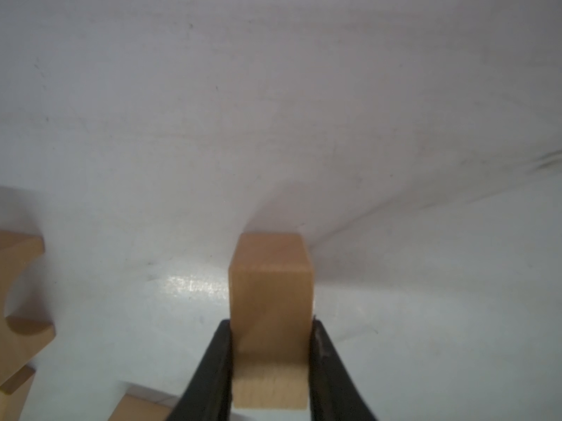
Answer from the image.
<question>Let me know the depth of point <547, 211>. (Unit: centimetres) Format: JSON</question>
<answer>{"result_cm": 10.2}</answer>
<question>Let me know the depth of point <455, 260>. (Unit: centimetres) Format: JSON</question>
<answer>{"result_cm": 11.0}</answer>
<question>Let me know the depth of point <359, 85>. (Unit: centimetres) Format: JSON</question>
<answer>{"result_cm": 9.2}</answer>
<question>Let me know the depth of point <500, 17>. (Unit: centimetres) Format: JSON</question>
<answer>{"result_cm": 8.5}</answer>
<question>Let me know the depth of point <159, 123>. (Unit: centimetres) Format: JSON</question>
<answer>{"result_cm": 9.8}</answer>
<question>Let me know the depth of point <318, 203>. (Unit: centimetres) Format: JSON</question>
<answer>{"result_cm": 10.5}</answer>
